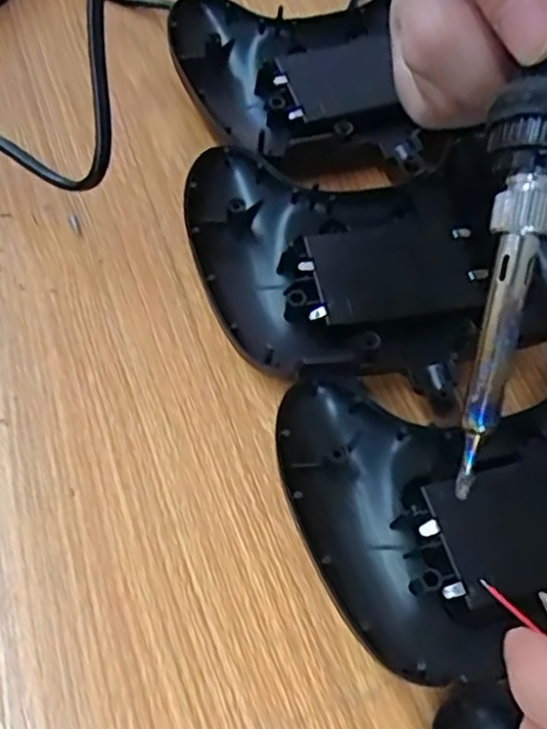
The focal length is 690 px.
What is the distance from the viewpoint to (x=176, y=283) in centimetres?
23.7

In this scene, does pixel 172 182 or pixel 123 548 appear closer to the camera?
pixel 123 548

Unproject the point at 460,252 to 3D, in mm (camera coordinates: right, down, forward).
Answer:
(60, -36, 239)

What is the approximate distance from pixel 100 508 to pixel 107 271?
0.085 meters

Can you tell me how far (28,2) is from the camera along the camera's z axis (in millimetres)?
302

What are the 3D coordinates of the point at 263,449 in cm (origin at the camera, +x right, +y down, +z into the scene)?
(-0.4, 2.6, 21.0)

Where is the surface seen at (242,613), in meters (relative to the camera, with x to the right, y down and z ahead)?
(-0.009, 0.069, 0.186)

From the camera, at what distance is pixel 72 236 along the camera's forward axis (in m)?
0.242

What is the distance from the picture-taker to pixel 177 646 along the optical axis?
0.179 metres

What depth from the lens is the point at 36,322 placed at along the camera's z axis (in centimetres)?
22.4

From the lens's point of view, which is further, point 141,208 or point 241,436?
point 141,208

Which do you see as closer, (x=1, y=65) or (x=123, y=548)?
(x=123, y=548)

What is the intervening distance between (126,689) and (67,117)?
0.686 feet

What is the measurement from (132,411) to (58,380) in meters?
0.026

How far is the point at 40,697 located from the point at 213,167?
0.176 m

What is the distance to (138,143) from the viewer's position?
0.263m

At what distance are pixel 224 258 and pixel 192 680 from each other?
0.138 metres

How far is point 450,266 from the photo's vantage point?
0.775 ft

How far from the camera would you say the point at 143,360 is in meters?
0.221

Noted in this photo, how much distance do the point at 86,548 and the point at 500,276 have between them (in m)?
0.128

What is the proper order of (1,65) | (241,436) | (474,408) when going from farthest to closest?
(1,65) → (241,436) → (474,408)

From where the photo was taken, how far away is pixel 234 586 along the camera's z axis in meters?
0.189

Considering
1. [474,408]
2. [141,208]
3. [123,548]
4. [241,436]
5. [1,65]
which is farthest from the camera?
[1,65]
